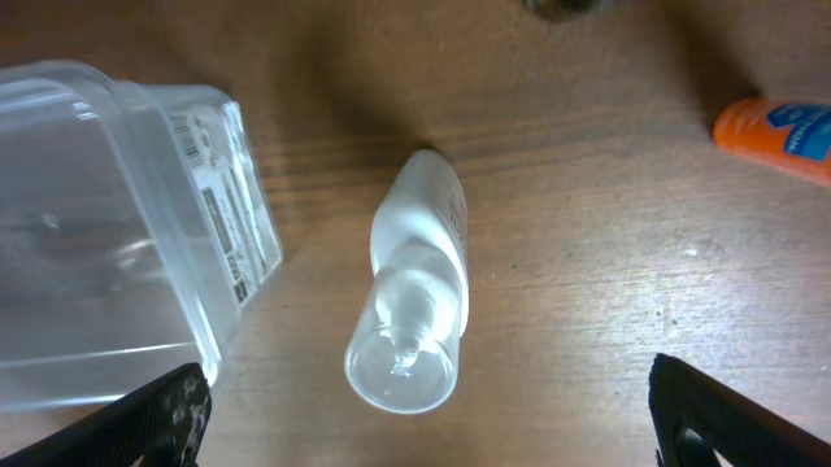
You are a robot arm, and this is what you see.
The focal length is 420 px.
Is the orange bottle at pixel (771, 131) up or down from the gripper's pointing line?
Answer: Up
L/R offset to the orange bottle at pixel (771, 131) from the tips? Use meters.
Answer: Right: 0.145 m
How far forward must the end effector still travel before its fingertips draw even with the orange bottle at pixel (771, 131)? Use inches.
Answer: 3.9 in
